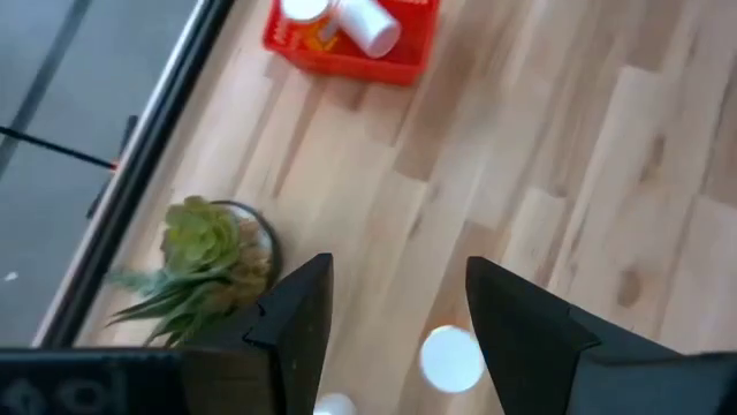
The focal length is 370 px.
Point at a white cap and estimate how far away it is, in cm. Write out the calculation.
Position in the image: (451, 357)
Edges: (435, 329), (466, 389)
Size in the image = sqrt((466 - 435)^2 + (389 - 329)^2) = 68 px
Real size ≈ 4.6 cm
Distance from the camera = focal length * real size / size in the image = 370 * 4.6 / 68 = 25.0 cm
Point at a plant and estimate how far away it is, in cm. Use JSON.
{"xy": [211, 280], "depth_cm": 27.3}
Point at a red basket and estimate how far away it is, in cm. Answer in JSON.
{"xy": [318, 57], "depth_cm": 33.9}
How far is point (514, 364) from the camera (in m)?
0.08
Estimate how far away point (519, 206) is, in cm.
34.4
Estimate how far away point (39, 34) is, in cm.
149.8
